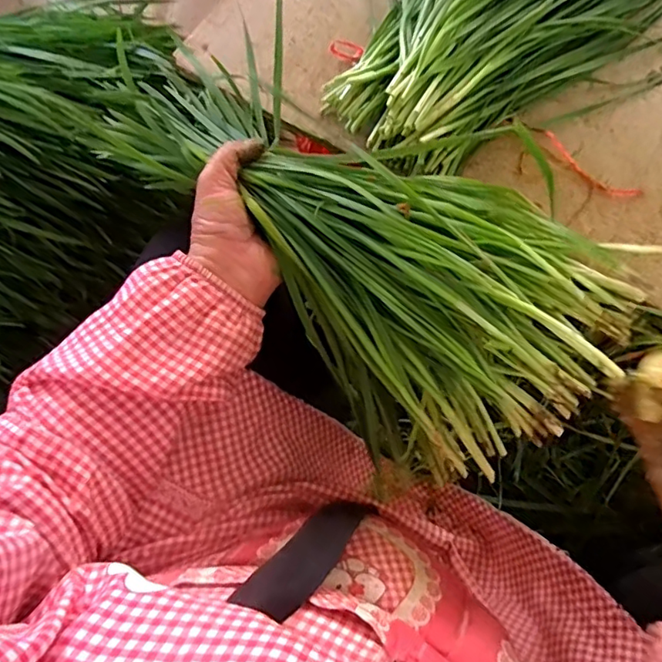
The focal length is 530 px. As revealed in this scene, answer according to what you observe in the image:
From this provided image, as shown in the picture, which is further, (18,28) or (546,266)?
(18,28)

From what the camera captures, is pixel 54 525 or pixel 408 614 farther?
pixel 408 614

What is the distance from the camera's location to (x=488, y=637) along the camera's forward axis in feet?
1.074

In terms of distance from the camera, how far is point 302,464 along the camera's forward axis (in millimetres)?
427

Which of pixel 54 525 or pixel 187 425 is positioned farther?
pixel 187 425

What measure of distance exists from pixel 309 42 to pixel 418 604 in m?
0.501

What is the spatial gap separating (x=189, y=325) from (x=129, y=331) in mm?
33

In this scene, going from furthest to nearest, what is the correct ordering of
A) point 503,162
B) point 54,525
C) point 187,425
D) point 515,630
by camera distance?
1. point 503,162
2. point 515,630
3. point 187,425
4. point 54,525

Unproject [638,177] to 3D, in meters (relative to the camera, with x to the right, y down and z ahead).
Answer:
(0.276, -0.138, 0.455)

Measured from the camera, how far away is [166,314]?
0.323 m

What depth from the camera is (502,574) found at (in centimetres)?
45.2

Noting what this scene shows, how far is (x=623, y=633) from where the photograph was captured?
0.345 meters

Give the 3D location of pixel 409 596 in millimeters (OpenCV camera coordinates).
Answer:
(49, 162, 334)

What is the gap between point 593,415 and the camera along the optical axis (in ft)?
1.939

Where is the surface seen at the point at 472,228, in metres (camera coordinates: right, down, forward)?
(0.087, -0.063, 0.317)

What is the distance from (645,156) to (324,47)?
0.325 meters

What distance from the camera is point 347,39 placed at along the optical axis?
520 mm

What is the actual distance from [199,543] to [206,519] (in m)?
0.017

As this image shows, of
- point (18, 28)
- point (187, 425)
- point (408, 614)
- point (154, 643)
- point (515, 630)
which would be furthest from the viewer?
point (18, 28)

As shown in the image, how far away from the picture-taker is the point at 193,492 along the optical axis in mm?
371

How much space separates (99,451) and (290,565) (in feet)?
0.417

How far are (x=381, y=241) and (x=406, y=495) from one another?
11.39 inches

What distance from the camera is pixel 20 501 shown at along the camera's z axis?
28.3 cm
